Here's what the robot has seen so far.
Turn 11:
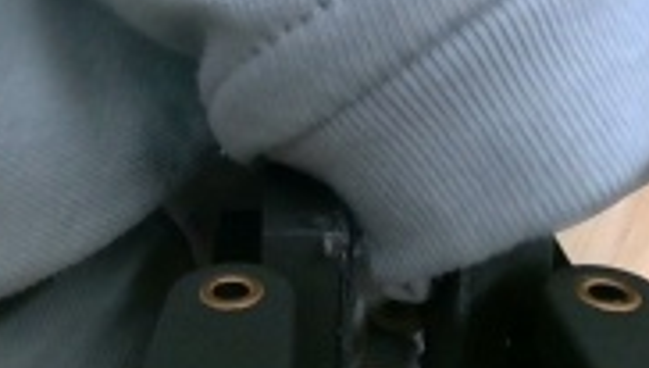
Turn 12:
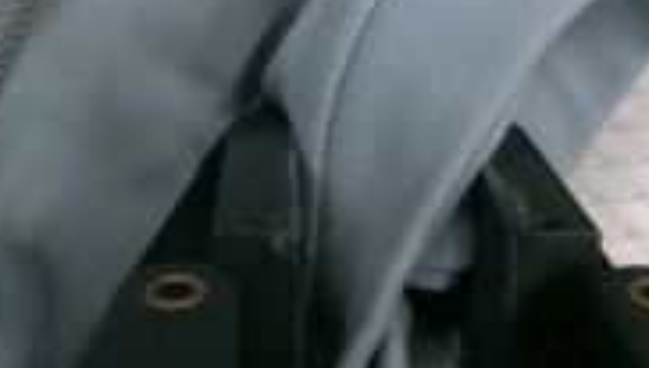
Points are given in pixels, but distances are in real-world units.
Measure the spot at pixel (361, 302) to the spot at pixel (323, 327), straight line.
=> Just about 0.6 centimetres.
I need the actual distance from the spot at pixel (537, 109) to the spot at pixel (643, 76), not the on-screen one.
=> Just about 4.2 centimetres.
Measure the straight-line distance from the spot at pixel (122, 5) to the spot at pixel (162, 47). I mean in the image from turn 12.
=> roughly 0.7 centimetres
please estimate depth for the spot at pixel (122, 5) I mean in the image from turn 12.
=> Approximately 9.7 centimetres.
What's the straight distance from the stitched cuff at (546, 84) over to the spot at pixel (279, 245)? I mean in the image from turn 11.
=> ~2.9 centimetres
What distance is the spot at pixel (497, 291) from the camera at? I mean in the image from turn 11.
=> Roughly 7.7 centimetres.
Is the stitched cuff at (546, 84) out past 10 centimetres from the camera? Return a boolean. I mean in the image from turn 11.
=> false
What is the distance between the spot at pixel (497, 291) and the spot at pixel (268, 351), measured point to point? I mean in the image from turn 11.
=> Just about 2.6 centimetres.
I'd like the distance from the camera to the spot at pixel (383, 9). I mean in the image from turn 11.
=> Roughly 6.6 centimetres.
